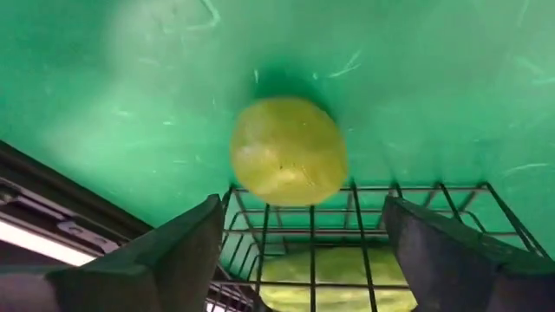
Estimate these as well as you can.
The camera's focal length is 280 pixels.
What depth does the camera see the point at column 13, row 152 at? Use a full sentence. Measured from the camera, the point at column 13, row 152 is 16.8 centimeters away.
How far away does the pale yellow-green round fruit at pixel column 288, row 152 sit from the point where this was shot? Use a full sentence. The camera is separated from the pale yellow-green round fruit at pixel column 288, row 152 by 10.7 centimeters.
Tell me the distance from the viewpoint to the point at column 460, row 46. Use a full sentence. The camera sees the point at column 460, row 46 at a depth of 10.2 centimeters.
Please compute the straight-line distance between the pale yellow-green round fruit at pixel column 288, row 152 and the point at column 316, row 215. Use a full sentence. A string stretched from the pale yellow-green round fruit at pixel column 288, row 152 to the point at column 316, row 215 would measure 11.7 centimeters.
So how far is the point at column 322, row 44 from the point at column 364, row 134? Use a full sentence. The direct distance between the point at column 322, row 44 and the point at column 364, row 134 works out to 5.5 centimeters.
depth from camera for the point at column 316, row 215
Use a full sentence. The camera sees the point at column 316, row 215 at a depth of 21.2 centimeters.
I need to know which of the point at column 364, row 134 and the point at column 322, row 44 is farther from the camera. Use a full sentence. From the camera's viewpoint, the farther of the point at column 364, row 134 and the point at column 322, row 44 is the point at column 364, row 134.
